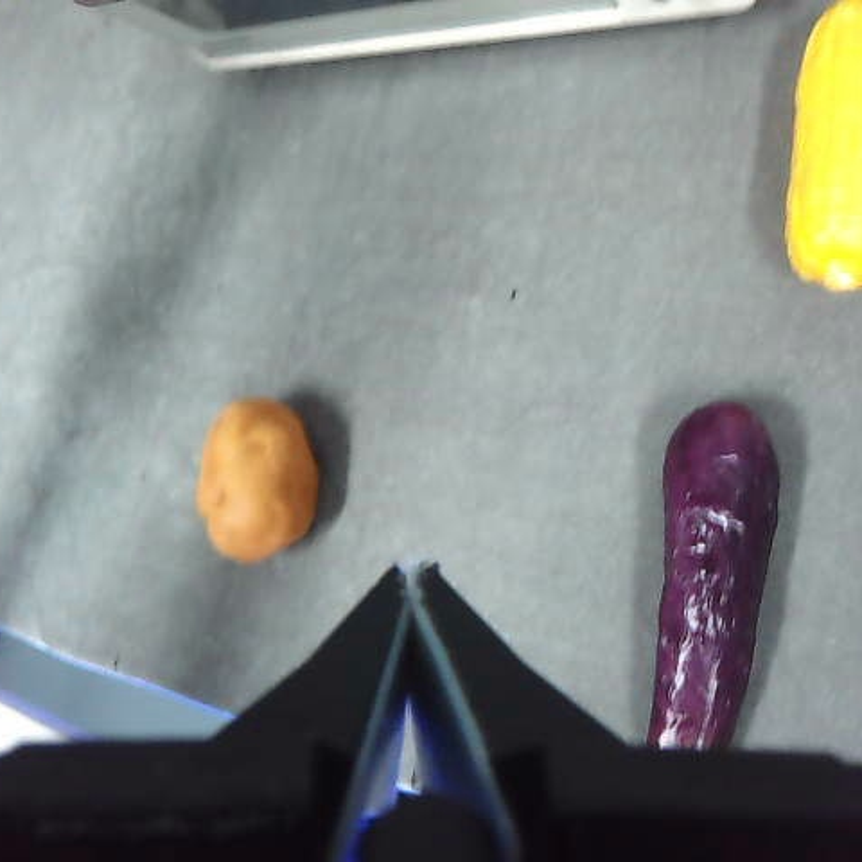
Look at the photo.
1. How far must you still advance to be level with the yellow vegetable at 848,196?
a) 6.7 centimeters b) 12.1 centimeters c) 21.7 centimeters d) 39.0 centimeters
c) 21.7 centimeters
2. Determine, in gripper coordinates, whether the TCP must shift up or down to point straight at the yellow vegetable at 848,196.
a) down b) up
b) up
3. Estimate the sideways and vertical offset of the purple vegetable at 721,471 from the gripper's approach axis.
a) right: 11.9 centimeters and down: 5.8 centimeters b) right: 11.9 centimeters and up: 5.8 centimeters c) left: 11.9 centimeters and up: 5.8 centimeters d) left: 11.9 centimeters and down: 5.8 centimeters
a) right: 11.9 centimeters and down: 5.8 centimeters
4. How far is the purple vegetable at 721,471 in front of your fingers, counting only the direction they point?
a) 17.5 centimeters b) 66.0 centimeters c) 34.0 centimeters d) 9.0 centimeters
a) 17.5 centimeters
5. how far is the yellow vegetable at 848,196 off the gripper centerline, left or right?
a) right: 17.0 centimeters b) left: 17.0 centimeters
a) right: 17.0 centimeters
